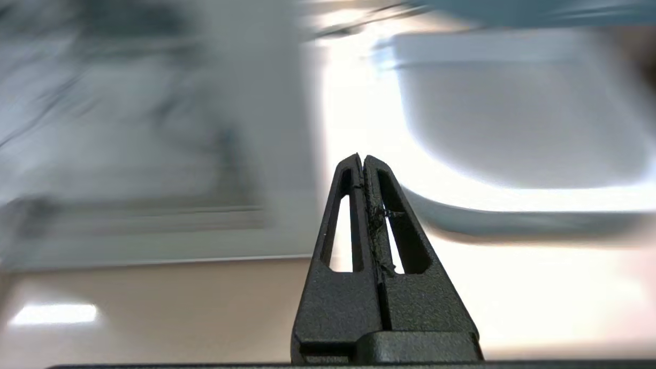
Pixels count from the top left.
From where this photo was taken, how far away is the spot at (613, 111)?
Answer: 47.9 cm
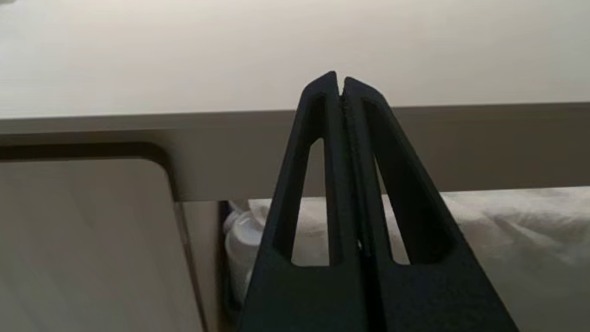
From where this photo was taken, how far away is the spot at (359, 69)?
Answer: 40.0 cm
